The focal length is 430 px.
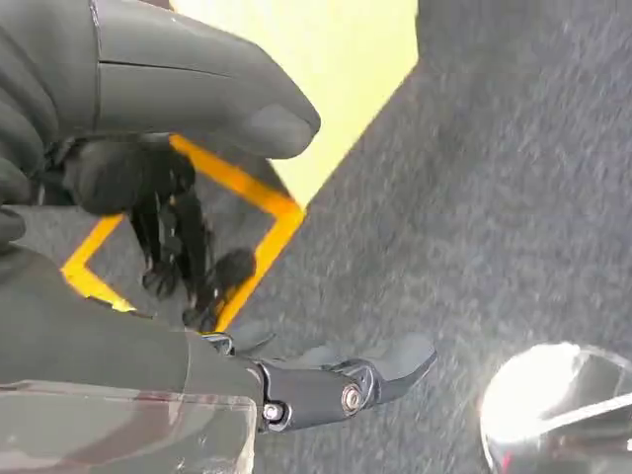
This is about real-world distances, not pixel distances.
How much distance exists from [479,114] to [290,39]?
53.6 cm

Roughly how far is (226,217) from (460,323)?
0.666 meters

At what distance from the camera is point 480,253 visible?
95.5 centimetres

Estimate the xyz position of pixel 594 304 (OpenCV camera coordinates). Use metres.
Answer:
(0.568, 0.138, 0.858)

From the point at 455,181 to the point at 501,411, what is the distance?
0.524 meters

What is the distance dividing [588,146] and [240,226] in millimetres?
870

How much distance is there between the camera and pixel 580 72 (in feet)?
3.443

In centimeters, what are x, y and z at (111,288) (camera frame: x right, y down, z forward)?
(-58.5, 14.8, 121.8)

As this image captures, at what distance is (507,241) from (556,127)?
0.315 meters

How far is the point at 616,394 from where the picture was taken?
2.528ft

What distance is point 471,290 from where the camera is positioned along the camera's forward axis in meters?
0.930

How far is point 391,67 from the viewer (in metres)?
1.151

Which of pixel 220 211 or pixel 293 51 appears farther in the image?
pixel 220 211

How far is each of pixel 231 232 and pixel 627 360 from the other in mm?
930

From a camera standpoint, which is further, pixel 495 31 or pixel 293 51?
pixel 495 31

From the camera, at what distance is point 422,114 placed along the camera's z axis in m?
1.140

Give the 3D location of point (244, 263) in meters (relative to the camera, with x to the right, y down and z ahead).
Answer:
(-0.184, 0.068, 1.101)

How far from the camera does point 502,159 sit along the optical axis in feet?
3.359

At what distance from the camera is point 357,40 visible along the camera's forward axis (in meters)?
0.990

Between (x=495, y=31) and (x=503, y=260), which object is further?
(x=495, y=31)

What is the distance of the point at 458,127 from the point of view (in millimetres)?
1092
